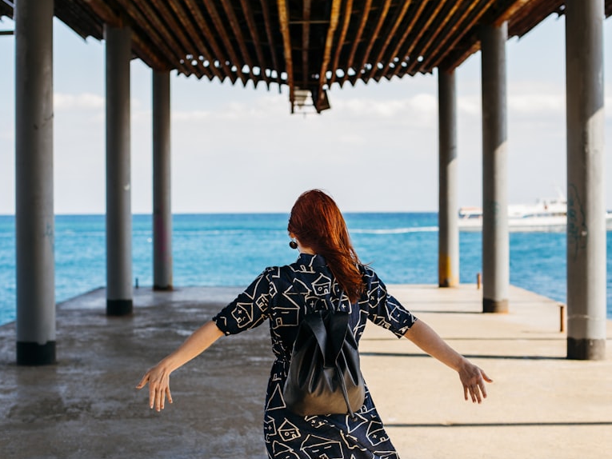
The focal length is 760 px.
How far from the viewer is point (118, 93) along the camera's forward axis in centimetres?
1384

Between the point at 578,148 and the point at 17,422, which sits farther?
the point at 578,148

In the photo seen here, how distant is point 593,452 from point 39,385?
17.5ft

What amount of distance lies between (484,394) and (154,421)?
416cm

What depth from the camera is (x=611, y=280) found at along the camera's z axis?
35.3 meters

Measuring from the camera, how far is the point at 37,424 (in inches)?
248

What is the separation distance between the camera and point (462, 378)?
285 centimetres

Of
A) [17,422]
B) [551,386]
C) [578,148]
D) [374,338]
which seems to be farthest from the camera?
[374,338]

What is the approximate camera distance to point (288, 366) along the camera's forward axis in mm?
2786

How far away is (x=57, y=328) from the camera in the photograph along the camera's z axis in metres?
12.1

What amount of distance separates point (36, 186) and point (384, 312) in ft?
23.3

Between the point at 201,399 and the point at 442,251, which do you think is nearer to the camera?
the point at 201,399

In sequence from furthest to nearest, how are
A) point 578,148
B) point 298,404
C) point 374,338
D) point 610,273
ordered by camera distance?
point 610,273
point 374,338
point 578,148
point 298,404

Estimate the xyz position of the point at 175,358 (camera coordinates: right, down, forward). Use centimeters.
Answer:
(-47, 47, 277)

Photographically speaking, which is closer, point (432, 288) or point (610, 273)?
point (432, 288)

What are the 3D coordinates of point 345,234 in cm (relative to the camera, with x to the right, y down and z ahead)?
(15, 2, 288)

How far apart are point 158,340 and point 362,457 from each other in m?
8.51

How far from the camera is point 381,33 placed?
607 inches

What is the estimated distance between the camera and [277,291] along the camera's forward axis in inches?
109

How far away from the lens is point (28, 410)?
6777 millimetres

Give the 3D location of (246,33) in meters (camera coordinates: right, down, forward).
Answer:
(-1.21, -4.00, 15.58)

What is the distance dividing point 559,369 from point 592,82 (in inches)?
129

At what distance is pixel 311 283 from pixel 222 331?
37 centimetres
